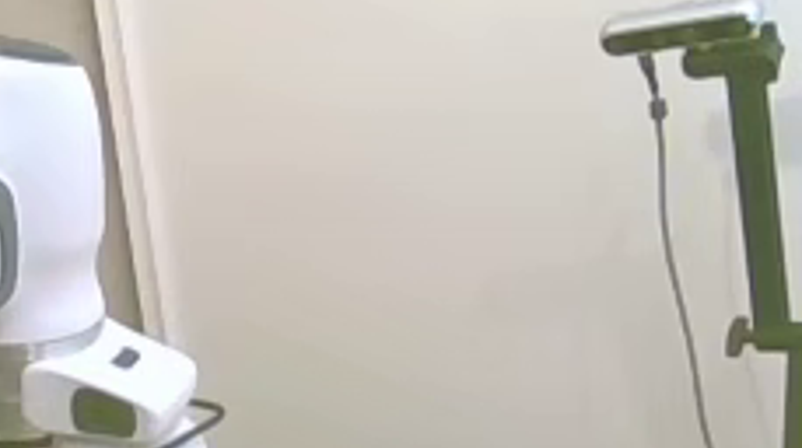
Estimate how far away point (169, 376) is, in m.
0.667
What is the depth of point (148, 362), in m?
0.672
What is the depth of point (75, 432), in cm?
66.3
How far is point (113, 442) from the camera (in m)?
0.660
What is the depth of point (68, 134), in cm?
60.9
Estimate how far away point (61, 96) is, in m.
0.603
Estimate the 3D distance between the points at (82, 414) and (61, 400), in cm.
1.2
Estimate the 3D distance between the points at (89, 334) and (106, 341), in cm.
1.9
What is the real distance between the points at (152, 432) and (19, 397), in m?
0.065
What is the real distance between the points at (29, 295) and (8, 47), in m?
0.110
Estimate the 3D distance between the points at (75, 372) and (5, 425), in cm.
4.4
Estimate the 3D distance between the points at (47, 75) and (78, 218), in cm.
6.5
